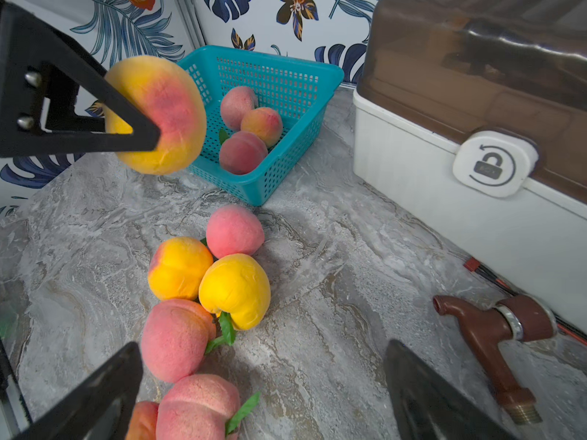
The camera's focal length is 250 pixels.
Q1. how much up/down does the arm need to go, in the gripper frame, to face the pink peach at x=240, y=101 straight on
[A] up by 6.0 cm
[B] down by 6.0 cm
A1. A

Q2. what correction lines the end effector up with the basket at x=294, y=86? horizontal and vertical
[A] left by 4.9 cm; up by 8.4 cm
[B] right by 4.9 cm; down by 8.4 cm
[C] left by 4.9 cm; down by 8.4 cm
[D] right by 4.9 cm; up by 8.4 cm
A2. D

Q3. Forward gap along the gripper's pointing direction between gripper tips and the blushed peach at x=150, y=80?
[A] 11.4 cm
[B] 6.1 cm
A3. A

Q4. What advance is still needed to bring the fingertips level with the basket at x=294, y=86?
[A] 43.9 cm
[B] 24.6 cm
A4. A

Q5. how about the blushed peach at x=150, y=80, up or down from the gripper axis in the gripper cam?
[A] up
[B] down
A5. A

Q6. Determine how far the end effector tips are from the brown tap at x=519, y=318.
[A] 58.6 cm
[B] 27.6 cm
A6. B

